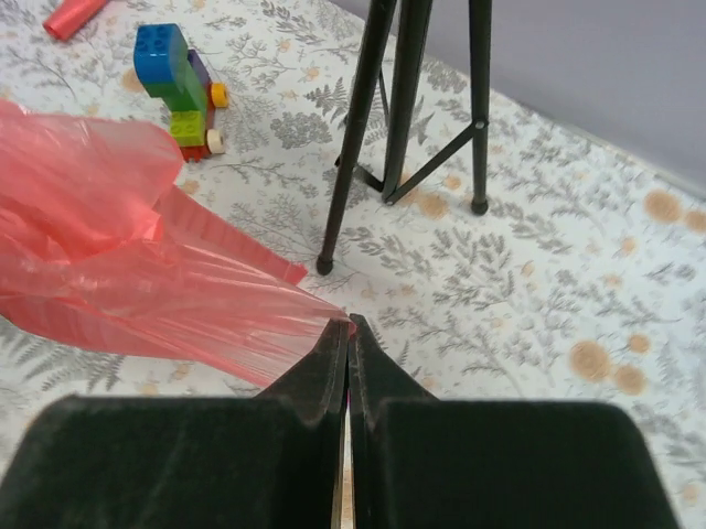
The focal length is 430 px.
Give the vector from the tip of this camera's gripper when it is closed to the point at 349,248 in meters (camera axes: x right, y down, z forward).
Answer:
(-0.003, -0.041, 0.315)

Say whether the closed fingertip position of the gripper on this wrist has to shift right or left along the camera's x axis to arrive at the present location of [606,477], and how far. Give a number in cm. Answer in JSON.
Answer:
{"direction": "right", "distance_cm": 1.9}

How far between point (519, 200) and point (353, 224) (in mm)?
187

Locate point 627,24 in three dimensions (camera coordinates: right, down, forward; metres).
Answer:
(0.256, -0.229, 0.401)

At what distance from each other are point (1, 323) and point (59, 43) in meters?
0.37

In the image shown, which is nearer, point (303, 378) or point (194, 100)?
point (303, 378)

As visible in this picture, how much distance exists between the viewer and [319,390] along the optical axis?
0.08 m

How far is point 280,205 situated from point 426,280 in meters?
0.18

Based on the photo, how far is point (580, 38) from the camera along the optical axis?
0.43 m

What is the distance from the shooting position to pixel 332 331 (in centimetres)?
12.8

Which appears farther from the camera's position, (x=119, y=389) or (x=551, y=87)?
(x=551, y=87)

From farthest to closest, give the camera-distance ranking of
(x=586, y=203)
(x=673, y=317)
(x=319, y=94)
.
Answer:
1. (x=319, y=94)
2. (x=586, y=203)
3. (x=673, y=317)

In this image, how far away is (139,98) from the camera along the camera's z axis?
52.8 cm

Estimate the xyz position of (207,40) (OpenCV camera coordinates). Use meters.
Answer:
(-0.188, -0.297, 0.556)

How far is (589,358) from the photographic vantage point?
426 mm

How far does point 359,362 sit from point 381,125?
17.96 inches

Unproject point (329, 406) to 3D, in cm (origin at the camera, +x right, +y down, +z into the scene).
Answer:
(-0.4, 2.4, 7.6)

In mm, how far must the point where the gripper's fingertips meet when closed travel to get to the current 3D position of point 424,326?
299

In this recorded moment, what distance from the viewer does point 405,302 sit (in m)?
0.45

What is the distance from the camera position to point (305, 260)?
460 millimetres

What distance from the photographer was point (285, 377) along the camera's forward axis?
93 mm

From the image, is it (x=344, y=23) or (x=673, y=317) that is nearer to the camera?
(x=673, y=317)

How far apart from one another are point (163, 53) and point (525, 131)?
0.40 meters

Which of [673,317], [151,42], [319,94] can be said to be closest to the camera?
[151,42]

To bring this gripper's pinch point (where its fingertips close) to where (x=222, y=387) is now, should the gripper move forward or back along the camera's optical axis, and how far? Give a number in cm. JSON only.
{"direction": "forward", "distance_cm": 27.0}

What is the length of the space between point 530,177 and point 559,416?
1.660 feet

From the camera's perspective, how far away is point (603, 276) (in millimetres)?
452
